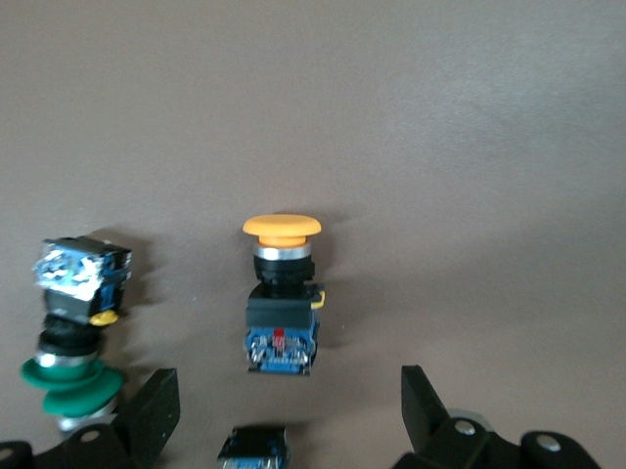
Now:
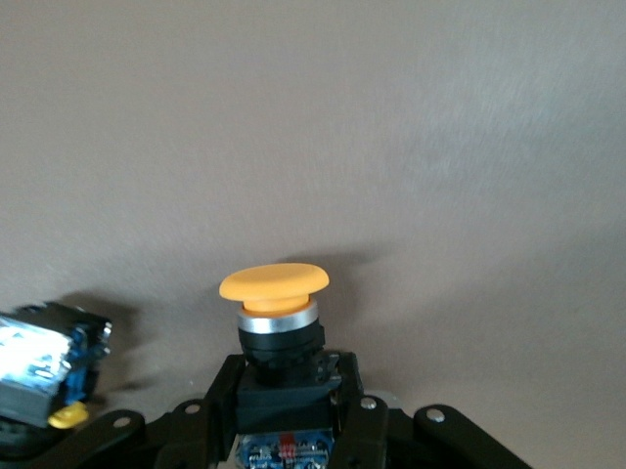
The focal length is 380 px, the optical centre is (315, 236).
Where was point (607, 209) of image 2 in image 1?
[523, 162]
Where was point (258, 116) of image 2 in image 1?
[246, 85]
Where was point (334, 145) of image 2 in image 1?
[306, 109]
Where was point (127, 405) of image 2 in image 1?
[145, 316]
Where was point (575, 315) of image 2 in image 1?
[495, 246]
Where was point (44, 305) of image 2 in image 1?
[77, 237]
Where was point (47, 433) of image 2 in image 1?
[88, 330]
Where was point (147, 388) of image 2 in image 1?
[160, 303]
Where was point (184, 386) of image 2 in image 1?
[189, 302]
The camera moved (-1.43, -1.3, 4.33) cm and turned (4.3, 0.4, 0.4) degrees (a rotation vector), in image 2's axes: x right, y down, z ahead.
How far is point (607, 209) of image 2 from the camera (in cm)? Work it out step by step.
Same point in image 1: (523, 162)
Lens distortion: small
Without the rotation = (523, 162) rotated by (-4.3, -0.4, -0.4) degrees = (517, 190)
Parallax in x = 517 − 607 = -90 px
Pixels from centre = 517 − 315 = 202 px
Depth = (focal length × move right − pixels from centre × move ahead) / parallax = (380 × (-1.43) − 202 × 4.33) / (-90) = (-543.4 − 874.66) / (-90) = -1418.06 / (-90) = 15.8 cm
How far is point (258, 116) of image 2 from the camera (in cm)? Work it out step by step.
Same point in image 1: (246, 85)
Lens distortion: small
Without the rotation = (246, 85) rotated by (-4.3, -0.4, -0.4) degrees = (244, 117)
Parallax in x = 244 − 258 = -14 px
Pixels from centre = 244 − 315 = -71 px
Depth = (focal length × move right − pixels from centre × move ahead) / parallax = (380 × (-1.43) − (-71) × 4.33) / (-14) = (-543.4 − (-307.43)) / (-14) = -235.97 / (-14) = 16.9 cm
